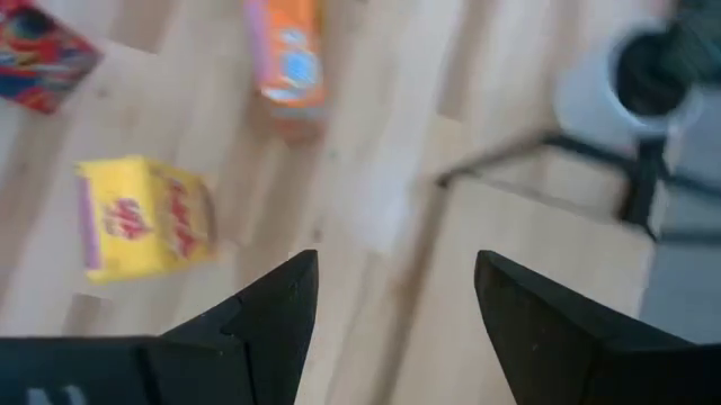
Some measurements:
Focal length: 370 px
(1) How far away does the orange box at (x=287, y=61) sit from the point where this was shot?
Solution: 22.9 cm or so.
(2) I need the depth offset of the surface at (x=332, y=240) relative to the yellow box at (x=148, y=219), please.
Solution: The surface at (x=332, y=240) is farther by 13.5 cm.
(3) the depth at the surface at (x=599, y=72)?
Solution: Around 31.6 cm.
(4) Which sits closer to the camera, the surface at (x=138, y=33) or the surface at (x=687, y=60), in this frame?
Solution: The surface at (x=687, y=60) is closer to the camera.
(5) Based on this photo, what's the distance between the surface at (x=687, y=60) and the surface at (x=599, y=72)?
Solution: Best guess: 6.7 cm.
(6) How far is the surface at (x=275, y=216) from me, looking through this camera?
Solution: Roughly 34.4 cm.
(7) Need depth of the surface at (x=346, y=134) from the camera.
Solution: The surface at (x=346, y=134) sits about 35.6 cm away.
